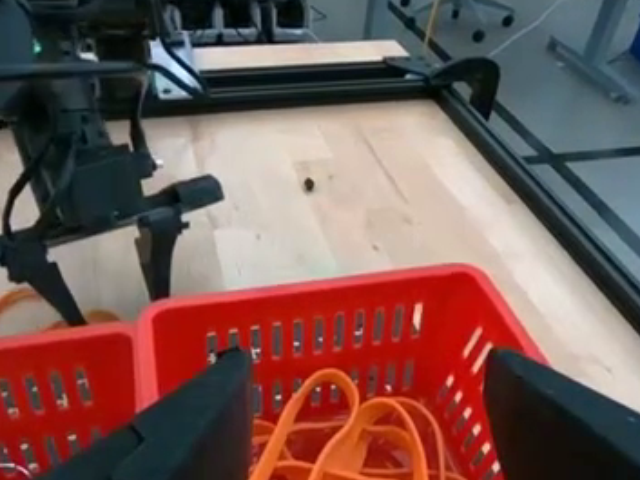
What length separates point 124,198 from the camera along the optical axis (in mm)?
350

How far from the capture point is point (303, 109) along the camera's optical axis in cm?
68.6

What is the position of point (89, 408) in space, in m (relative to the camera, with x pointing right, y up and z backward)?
(-0.071, -0.052, -0.177)

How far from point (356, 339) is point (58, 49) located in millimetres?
257

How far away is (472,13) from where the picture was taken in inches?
138.03

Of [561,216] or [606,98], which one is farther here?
[606,98]

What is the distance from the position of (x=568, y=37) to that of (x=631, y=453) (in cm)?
373.0

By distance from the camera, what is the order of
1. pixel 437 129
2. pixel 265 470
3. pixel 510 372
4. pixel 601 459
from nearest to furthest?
pixel 601 459
pixel 510 372
pixel 265 470
pixel 437 129

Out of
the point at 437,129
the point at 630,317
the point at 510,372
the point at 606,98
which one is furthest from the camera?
the point at 606,98

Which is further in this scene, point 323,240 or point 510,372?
point 323,240

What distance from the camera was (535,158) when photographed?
2.36 m

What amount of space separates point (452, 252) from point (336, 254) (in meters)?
0.10

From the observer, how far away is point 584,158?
7.855ft

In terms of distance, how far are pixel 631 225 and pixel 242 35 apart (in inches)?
62.38

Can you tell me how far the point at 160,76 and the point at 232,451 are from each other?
629 millimetres

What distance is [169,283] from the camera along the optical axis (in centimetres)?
42.7

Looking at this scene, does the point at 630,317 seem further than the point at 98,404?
Yes

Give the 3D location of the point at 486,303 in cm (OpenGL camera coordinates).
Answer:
(5.4, -2.1, -19.1)

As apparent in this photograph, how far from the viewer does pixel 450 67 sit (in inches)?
28.43

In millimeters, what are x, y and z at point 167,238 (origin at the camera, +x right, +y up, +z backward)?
(-107, 1, -408)

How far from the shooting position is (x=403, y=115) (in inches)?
27.46

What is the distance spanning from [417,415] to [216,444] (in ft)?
0.47

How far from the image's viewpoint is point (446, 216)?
1.802ft
